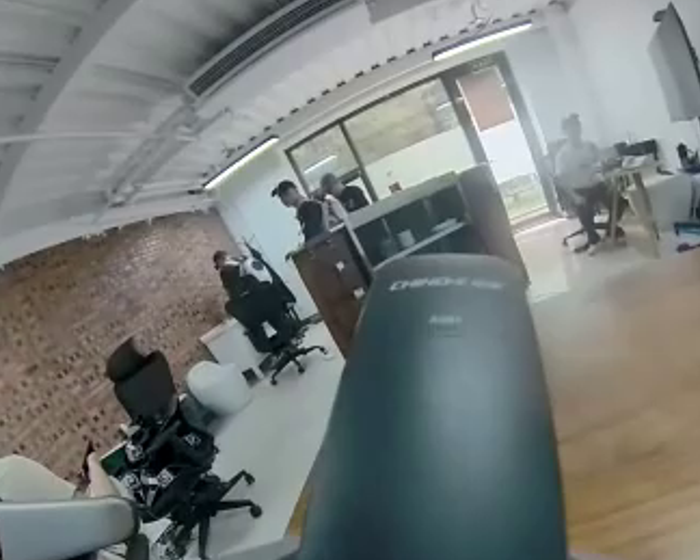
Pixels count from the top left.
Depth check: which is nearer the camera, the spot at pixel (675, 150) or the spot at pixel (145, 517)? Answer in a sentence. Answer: Of the two, the spot at pixel (675, 150) and the spot at pixel (145, 517), the one nearest the camera is the spot at pixel (145, 517).
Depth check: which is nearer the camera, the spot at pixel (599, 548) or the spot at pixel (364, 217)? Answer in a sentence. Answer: Of the two, the spot at pixel (599, 548) and the spot at pixel (364, 217), the one nearest the camera is the spot at pixel (599, 548).
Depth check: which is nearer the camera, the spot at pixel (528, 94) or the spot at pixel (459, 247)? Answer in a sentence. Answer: Of the two, the spot at pixel (528, 94) and the spot at pixel (459, 247), the one nearest the camera is the spot at pixel (459, 247).
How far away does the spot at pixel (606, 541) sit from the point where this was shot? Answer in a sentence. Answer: Measured from the camera, the spot at pixel (606, 541) is 13 centimeters away.
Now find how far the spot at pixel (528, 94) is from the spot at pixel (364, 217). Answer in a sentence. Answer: The spot at pixel (364, 217) and the spot at pixel (528, 94) are 347 centimeters apart.
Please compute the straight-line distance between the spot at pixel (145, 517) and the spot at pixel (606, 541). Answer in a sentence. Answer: The distance separating the spot at pixel (145, 517) and the spot at pixel (606, 541) is roughly 183 centimeters.
